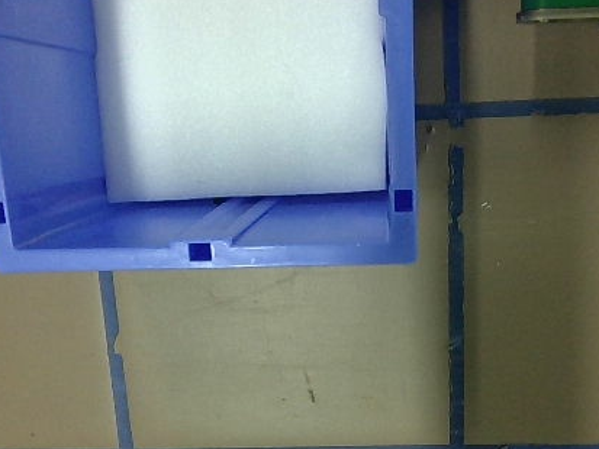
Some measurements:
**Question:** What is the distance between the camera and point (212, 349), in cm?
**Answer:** 47.5 cm.

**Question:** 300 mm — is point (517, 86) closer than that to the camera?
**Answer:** No.

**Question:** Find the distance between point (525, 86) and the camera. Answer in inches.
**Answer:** 16.2 in.

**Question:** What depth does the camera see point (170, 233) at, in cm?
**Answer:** 34.9 cm.

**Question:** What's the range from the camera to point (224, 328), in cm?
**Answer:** 47.0 cm.

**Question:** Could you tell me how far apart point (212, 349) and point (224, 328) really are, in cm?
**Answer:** 1.9 cm.

